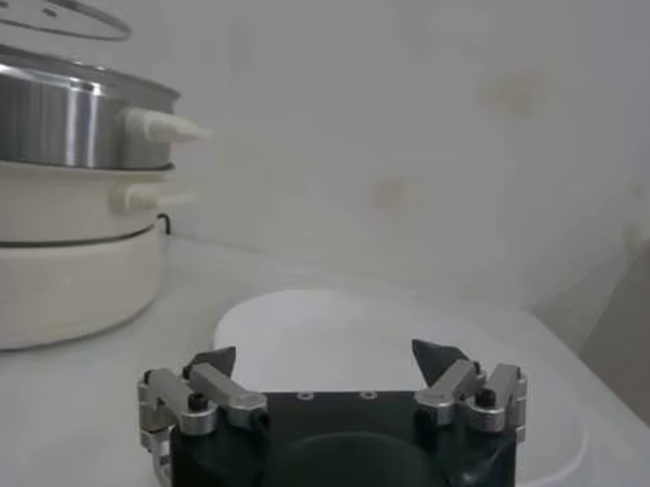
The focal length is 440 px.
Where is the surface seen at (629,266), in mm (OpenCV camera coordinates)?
(469, 36, 686)

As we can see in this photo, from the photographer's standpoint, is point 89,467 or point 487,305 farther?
point 487,305

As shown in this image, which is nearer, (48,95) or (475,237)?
(48,95)

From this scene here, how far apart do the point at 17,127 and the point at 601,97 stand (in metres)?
0.719

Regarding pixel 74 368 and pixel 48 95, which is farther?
pixel 74 368

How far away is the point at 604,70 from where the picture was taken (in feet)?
2.099

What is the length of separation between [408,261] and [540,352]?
24.2cm

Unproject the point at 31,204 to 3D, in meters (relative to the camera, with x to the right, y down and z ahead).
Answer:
(-0.210, -0.028, 0.302)

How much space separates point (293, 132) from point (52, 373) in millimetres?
505

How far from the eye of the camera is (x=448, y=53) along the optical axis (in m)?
0.658

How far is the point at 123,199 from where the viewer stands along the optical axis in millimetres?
347

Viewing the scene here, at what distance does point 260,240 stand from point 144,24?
41.0cm

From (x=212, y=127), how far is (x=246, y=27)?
0.555 ft

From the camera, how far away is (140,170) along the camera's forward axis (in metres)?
0.365

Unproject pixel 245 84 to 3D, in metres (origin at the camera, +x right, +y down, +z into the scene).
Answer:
(-0.130, -0.260, 0.711)

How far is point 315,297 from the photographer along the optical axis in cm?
50.5

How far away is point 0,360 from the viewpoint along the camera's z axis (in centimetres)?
31.8

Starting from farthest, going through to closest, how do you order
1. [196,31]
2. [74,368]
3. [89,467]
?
[196,31] > [74,368] > [89,467]

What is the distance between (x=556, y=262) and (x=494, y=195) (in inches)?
5.74

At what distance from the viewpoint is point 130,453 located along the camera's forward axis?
25.5cm

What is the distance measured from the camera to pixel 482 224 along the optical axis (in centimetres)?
69.6

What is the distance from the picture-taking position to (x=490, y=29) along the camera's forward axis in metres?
0.646

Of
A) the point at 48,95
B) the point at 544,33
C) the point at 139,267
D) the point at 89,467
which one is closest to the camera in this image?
the point at 89,467
